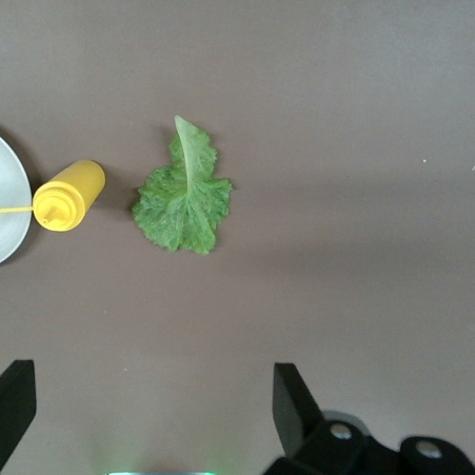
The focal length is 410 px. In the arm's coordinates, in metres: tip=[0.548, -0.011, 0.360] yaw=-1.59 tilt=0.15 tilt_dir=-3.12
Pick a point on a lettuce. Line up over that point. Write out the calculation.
Lettuce: at (184, 194)
Going straight down, the gripper lands at: (170, 198)
Gap right in the image ~ 0.017 m
Gap up in the image ~ 0.005 m
Image right, in the arm's axes = (cos(yaw), sin(yaw)) = (cos(-1.59), sin(-1.59)) = (-0.019, -1.000)
Image up, in the arm's axes = (-sin(yaw), cos(yaw)) = (1.000, -0.019)
Move = gap right * image right + gap up * image up = 0.017 * (-0.019, -1.000) + 0.005 * (1.000, -0.019) = (0.005, -0.017) m
New position = tip + move = (0.548, -0.011) + (0.005, -0.017) = (0.553, -0.028) m
Length of the move = sqrt(0.005**2 + (-0.017)**2) = 0.018 m
Already lined up (within 0.02 m)? 0.018 < 0.02, so yes
